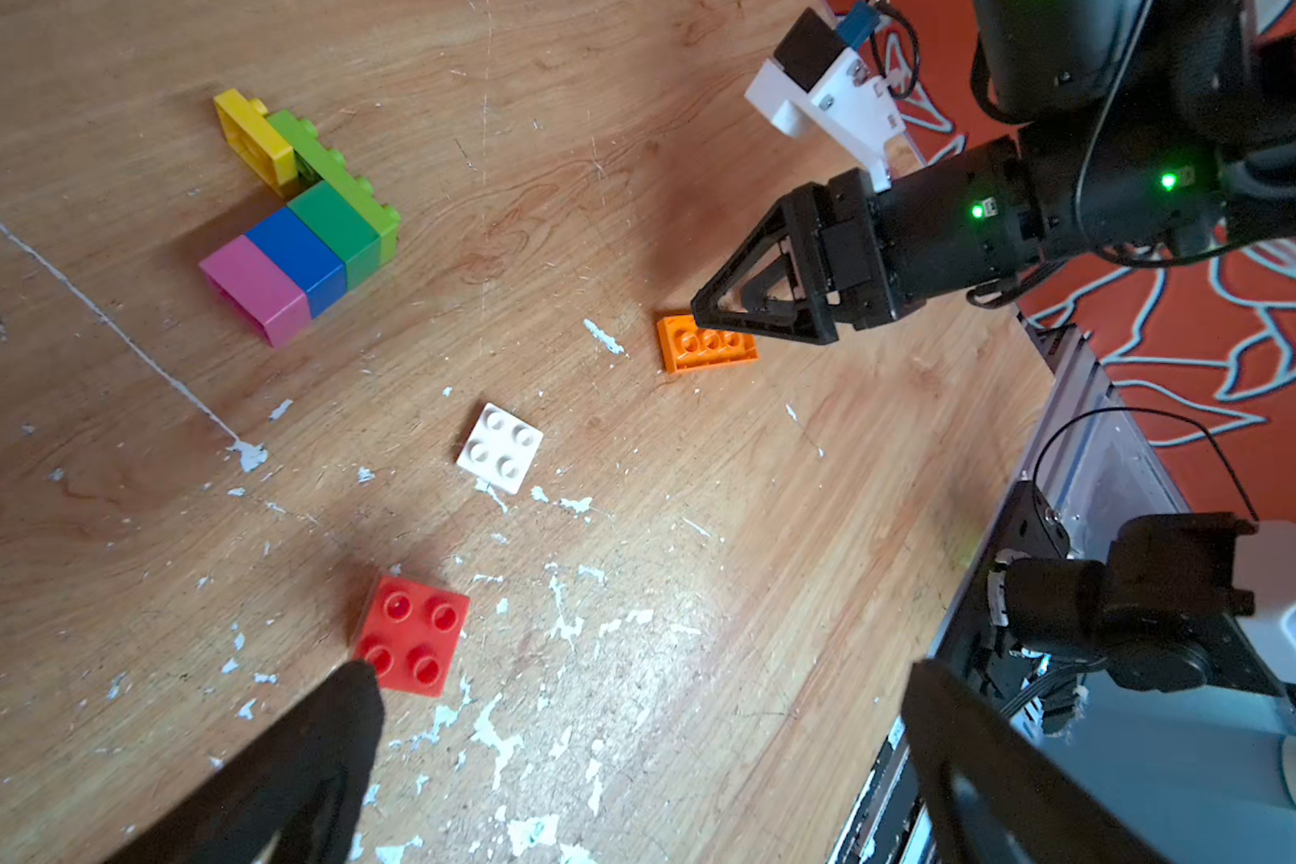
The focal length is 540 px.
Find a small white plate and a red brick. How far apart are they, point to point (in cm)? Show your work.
Small white plate: at (499, 449), depth ≈ 26.0 cm
Red brick: at (412, 634), depth ≈ 18.5 cm
Gap in the image plane ≈ 5.2 cm
Depth gap = 26.0 - 18.5 = 7.5 cm
Distance = sqrt(gap in the image plane^2 + depth gap^2) = sqrt(5.2^2 + 7.5^2) = 9.1 cm
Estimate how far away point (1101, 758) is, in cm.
42.7
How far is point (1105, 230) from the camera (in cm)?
21.5
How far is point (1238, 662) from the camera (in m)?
0.30
